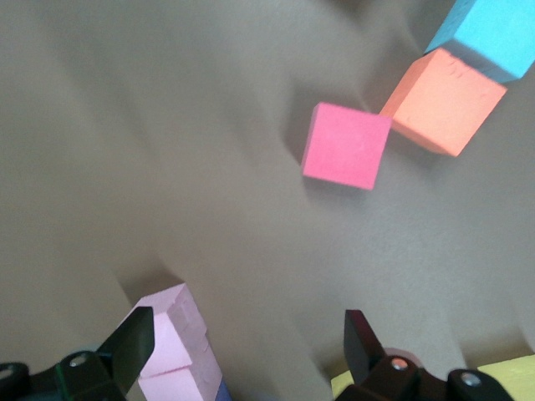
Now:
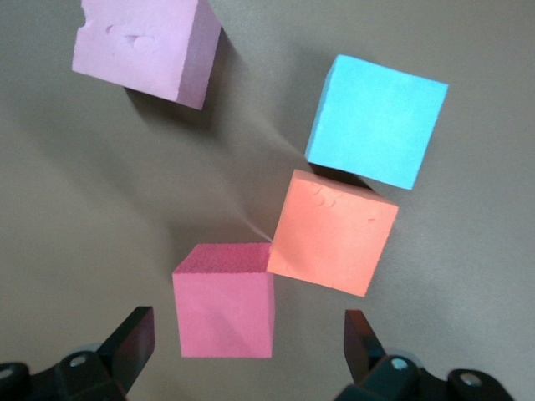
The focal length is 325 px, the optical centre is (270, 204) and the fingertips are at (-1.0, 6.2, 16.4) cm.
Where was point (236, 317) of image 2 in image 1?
[357, 150]
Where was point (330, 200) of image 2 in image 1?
[459, 72]
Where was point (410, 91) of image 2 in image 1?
out of view
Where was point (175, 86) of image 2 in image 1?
out of view
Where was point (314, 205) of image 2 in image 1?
[446, 73]
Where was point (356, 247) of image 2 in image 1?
[465, 114]
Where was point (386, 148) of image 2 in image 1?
[514, 40]
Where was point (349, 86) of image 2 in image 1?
out of view
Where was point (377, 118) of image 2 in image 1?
[515, 14]
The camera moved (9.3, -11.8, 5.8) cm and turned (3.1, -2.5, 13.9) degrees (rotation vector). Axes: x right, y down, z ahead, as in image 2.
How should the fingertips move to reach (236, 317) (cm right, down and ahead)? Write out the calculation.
Same point in image 1: (357, 150)
Lens distortion: small
Corrected for the turn = (357, 150) rotated by (-3.1, 2.5, -13.9) degrees = (358, 146)
Disparity in y = 146 - 317 = -171 px
Pixels from centre = 146 - 204 = -58 px
Depth = (focal length * move down - pixels from centre * move ahead) / disparity = (325 * (-11.8) - (-58) * 5.8) / (-171) = (-3835 - (-336.4)) / (-171) = -3498.6 / (-171) = 20.5 cm
Right of the camera = (x - centre x) * depth / focal length = (236 - 270) * 20.5 / 325 = -2.1 cm
Down from the camera = (y - centre y) * depth / focal length = (317 - 204) * 20.5 / 325 = 7.1 cm
Offset = (right, down, depth) - fingertips = (-2.1, 7.1, 20.5) - (-1.0, 6.2, 16.4) = (-1.1, 0.9, 4.1) cm
Between the fingers? no
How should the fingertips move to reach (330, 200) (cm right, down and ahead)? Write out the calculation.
Same point in image 1: (459, 72)
Lens distortion: small
Corrected for the turn = (459, 72) rotated by (-3.1, 2.5, -13.9) degrees = (438, 46)
Disparity in y = 46 - 200 = -154 px
Pixels from centre = 46 - 204 = -158 px
Depth = (focal length * move down - pixels from centre * move ahead) / disparity = (325 * (-11.8) - (-158) * 5.8) / (-154) = (-3835 - (-916.4)) / (-154) = -2918.6 / (-154) = 19.0 cm
Right of the camera = (x - centre x) * depth / focal length = (330 - 270) * 19.0 / 325 = 3.5 cm
Down from the camera = (y - centre y) * depth / focal length = (200 - 204) * 19.0 / 325 = -0.2 cm
Offset = (right, down, depth) - fingertips = (3.5, -0.2, 19.0) - (-1.0, 6.2, 16.4) = (4.5, -6.4, 2.6) cm
Between the fingers? no
